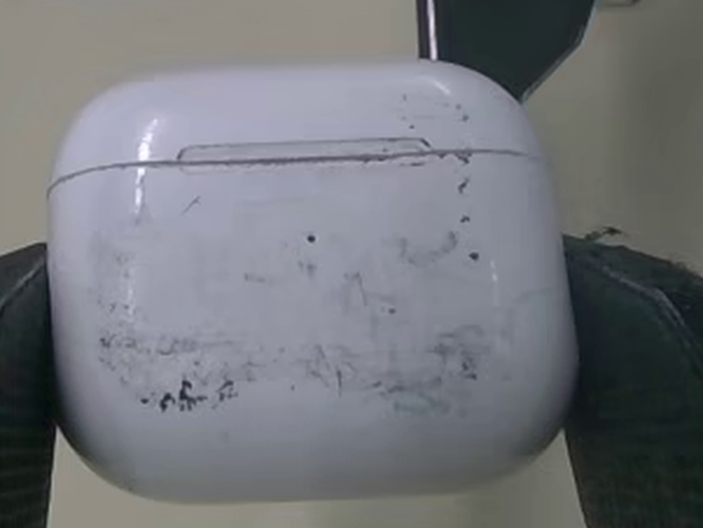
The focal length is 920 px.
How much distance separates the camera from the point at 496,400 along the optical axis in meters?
0.086

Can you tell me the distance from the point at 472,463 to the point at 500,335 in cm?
1.2

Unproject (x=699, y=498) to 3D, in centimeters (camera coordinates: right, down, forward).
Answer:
(2.5, 1.7, 7.2)

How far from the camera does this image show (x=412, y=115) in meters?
0.089

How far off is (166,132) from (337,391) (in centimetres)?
2.9

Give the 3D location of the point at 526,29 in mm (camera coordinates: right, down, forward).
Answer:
(27, -36, 145)

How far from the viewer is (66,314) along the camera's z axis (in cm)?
8.4

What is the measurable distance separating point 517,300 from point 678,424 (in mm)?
18

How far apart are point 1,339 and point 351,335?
30mm

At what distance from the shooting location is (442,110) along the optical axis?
0.090 m

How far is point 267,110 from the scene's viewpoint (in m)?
0.088

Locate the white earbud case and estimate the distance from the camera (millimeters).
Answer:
(314, 311), 83 millimeters

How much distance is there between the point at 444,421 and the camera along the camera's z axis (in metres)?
0.085

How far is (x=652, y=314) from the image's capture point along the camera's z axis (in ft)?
0.261

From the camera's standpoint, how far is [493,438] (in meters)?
0.087
